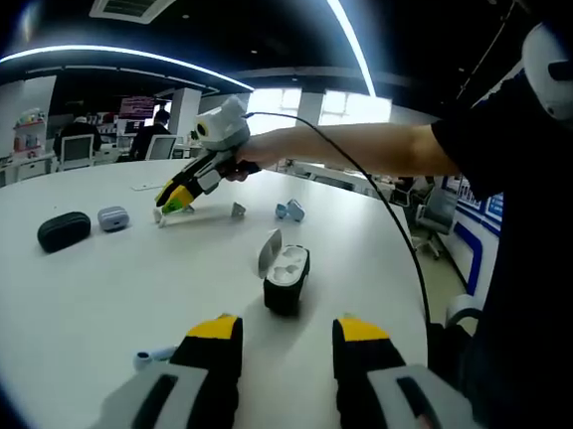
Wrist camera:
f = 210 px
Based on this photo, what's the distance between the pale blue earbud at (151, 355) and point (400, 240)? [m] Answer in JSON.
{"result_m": 0.435}

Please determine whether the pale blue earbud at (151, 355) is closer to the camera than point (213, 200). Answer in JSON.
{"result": true}

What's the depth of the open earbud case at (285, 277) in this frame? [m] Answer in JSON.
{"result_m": 0.146}

